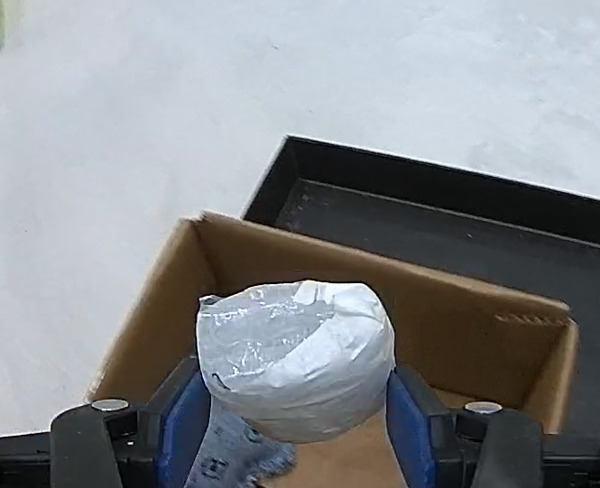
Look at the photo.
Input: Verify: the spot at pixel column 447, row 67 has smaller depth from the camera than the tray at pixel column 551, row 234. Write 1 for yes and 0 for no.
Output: 0
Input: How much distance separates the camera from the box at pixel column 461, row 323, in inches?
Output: 9.7 in
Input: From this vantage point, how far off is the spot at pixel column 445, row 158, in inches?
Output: 15.4 in
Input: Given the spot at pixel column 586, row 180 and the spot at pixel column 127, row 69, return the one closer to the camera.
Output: The spot at pixel column 586, row 180
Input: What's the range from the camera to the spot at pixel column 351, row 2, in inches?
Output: 19.4 in
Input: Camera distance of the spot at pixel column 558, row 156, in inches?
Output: 14.9 in
